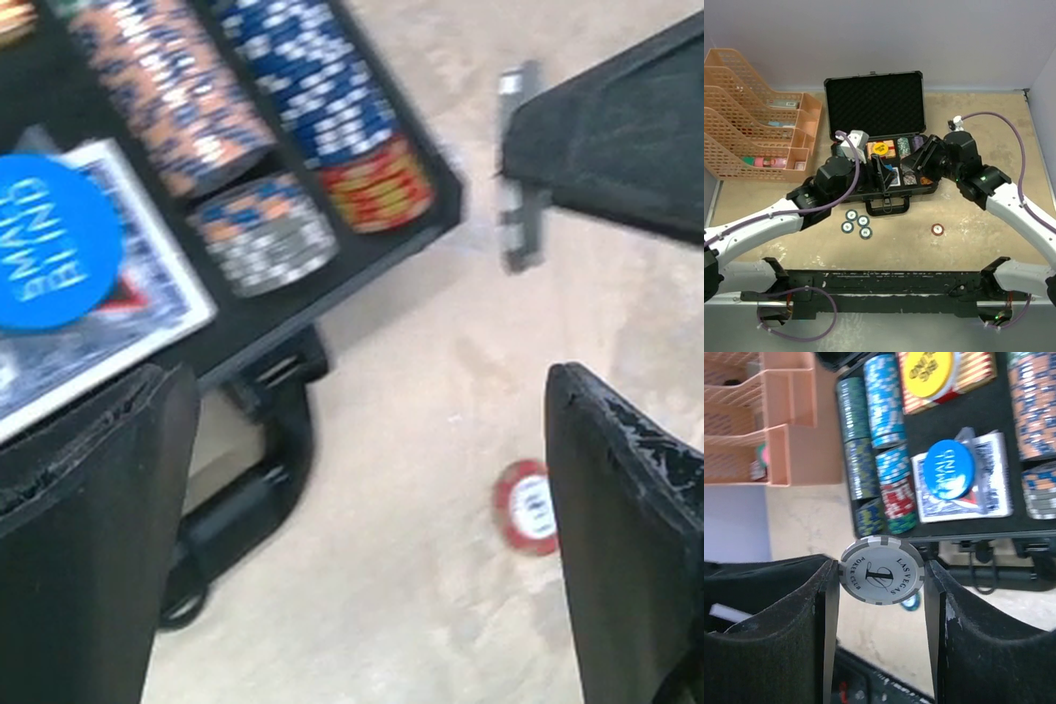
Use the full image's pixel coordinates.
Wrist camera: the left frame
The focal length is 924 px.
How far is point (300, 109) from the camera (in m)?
0.33
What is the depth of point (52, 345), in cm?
25.7
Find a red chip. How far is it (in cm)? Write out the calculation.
Position in the image: (527, 505)
Edges: (515, 462), (530, 554)
Span in pixels = √((530 − 515)² + (554 − 462)²) = 93 px
Actual span ≈ 3.8 cm
Distance = focal length × actual span / span in pixels = 924 × 3.8 / 93 = 37.8 cm
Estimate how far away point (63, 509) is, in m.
0.09
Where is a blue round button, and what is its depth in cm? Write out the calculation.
Position in the image: (26, 243)
Edges: (26, 153), (26, 332)
Span in pixels = 332 − 153 = 179 px
Actual span ≈ 5.1 cm
Distance = focal length × actual span / span in pixels = 924 × 5.1 / 179 = 26.3 cm
